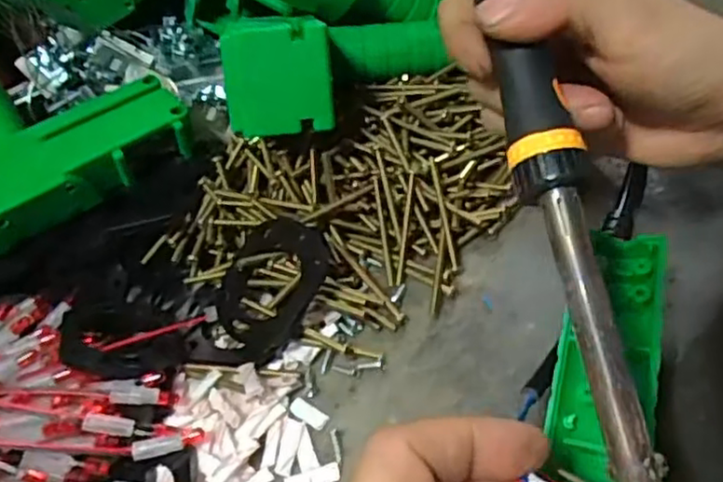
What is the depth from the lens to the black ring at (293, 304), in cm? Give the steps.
Edge pixels: (316, 227), (243, 361)
True size parallel to the image plane ≈ 6.9 cm
Size in pixels = √((316 − 243)² + (361 − 227)²) = 153 px
Focal length ≈ 660 px
Depth = focal length × true size / size in pixels = 660 × 6.9 / 153 = 29.8 cm
